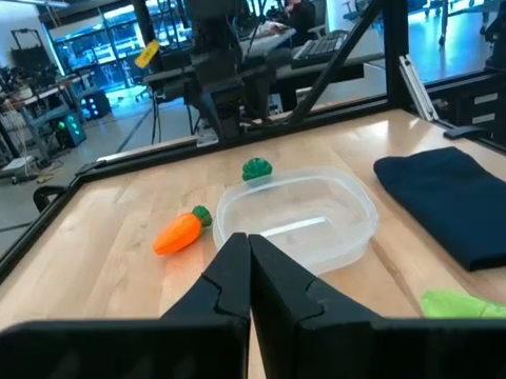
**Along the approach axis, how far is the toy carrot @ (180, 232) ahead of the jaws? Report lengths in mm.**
303 mm

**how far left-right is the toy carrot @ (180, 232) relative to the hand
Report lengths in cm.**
6.2 cm to the left

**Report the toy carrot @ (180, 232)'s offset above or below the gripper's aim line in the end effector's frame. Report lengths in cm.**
14.4 cm down

